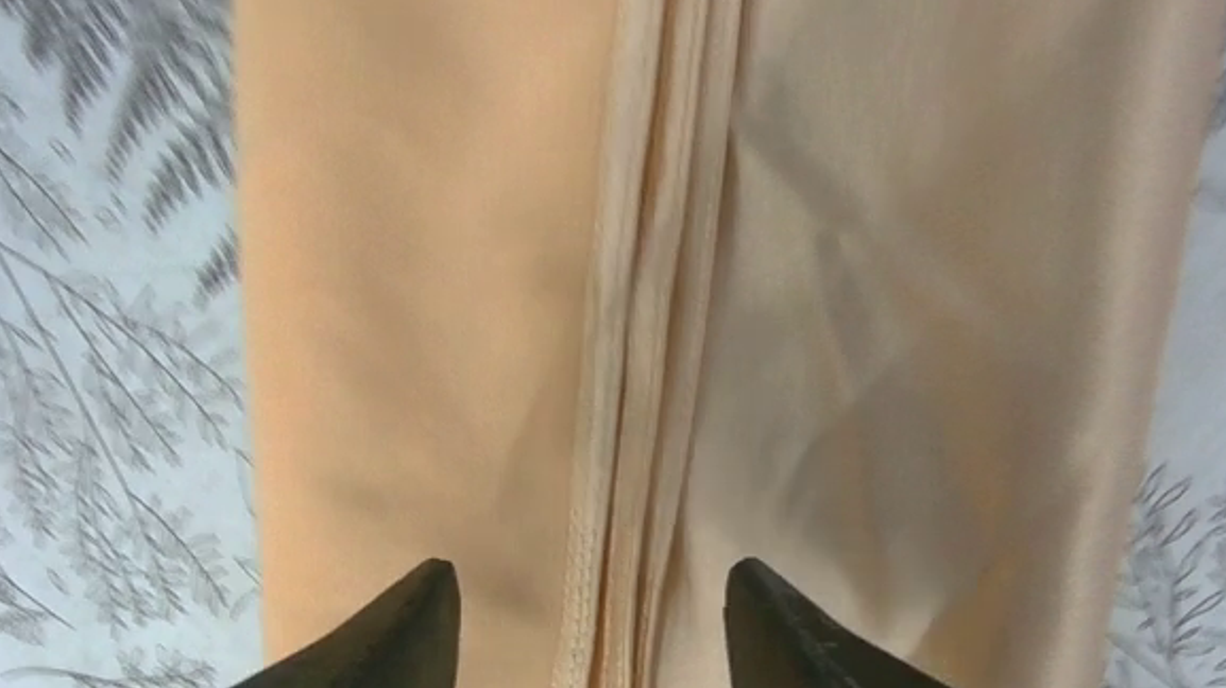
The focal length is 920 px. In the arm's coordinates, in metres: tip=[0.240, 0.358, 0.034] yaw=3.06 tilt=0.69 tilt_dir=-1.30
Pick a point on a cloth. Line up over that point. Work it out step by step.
Cloth: at (897, 351)
Going straight down, the gripper lands at: (626, 537)
Offset right in the picture ≈ 0.045 m
Offset up in the picture ≈ 0.035 m
Picture right, in the arm's axes = (cos(yaw), sin(yaw)) = (cos(3.06), sin(3.06)) = (-0.997, 0.082)
Picture up, in the arm's axes = (-sin(yaw), cos(yaw)) = (-0.082, -0.997)
Move = offset right · picture right + offset up · picture up = 0.045 · (-0.997, 0.082) + 0.035 · (-0.082, -0.997) = (-0.048, -0.031) m
Target = tip + move = (0.240, 0.358) + (-0.048, -0.031) = (0.192, 0.327) m
Length of the move = √((-0.048)² + (-0.031)²) = 0.057 m
Lined up to begin with (within 0.02 m)? 0.057 ≥ 0.02, so no
